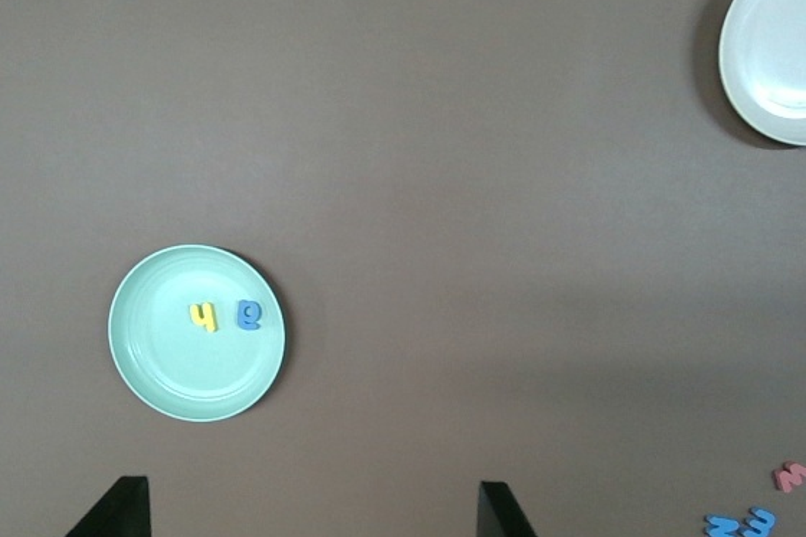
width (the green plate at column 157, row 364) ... 198 mm
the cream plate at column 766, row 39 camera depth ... 561 mm
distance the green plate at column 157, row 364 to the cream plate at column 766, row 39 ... 733 mm
